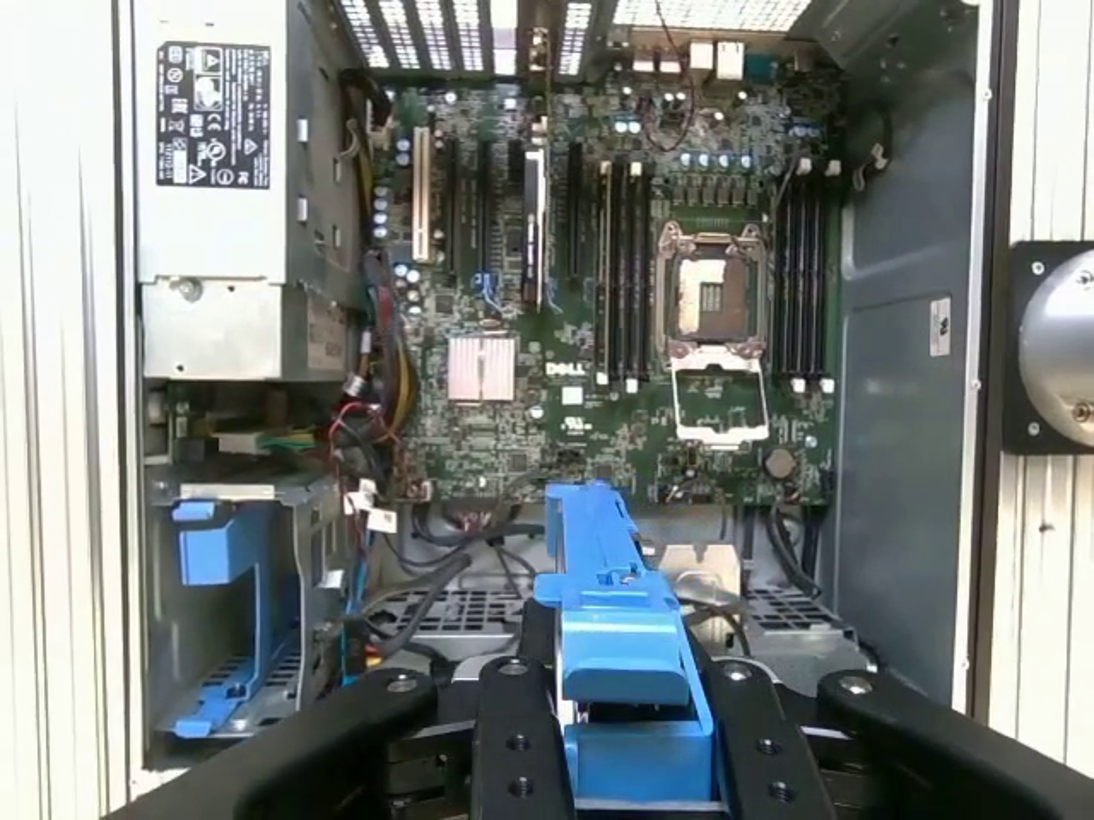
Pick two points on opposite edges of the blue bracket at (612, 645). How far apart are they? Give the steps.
Physical size ~ 2.1 cm
Edge pixels: (561, 656), (687, 631)
Size in pixels = sqrt((687 - 561)**2 + (656 - 631)**2) = 128 px
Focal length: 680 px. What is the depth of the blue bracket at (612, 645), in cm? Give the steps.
Depth = focal length * physical size / size in pixels = 680 * 2.1 / 128 = 11.2 cm
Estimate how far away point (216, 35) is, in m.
0.30
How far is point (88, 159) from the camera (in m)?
0.46
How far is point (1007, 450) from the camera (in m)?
0.52
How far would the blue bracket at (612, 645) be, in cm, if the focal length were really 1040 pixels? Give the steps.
Depth = focal length * physical size / size in pixels = 1040 * 2.1 / 128 = 17.1 cm
